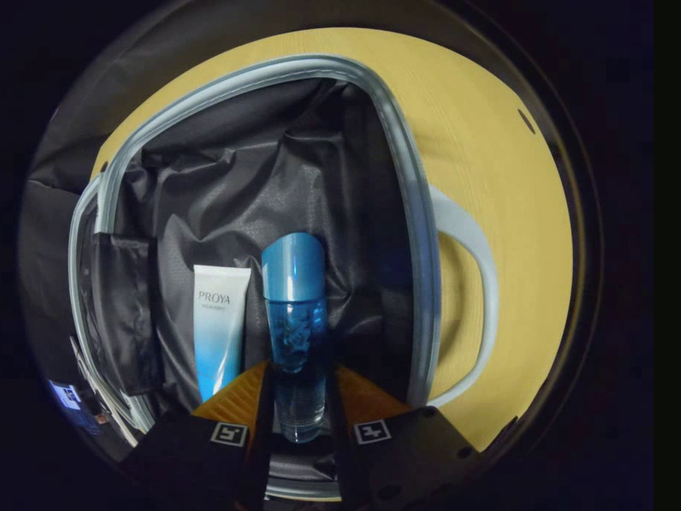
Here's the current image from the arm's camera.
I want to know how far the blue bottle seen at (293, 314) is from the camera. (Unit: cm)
11.3 cm
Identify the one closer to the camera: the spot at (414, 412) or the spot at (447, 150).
the spot at (414, 412)
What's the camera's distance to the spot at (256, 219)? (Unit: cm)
14.8 cm
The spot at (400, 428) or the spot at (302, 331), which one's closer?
the spot at (400, 428)
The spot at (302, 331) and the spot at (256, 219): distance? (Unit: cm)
8.5 cm
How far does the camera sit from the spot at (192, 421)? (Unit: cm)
5.4 cm
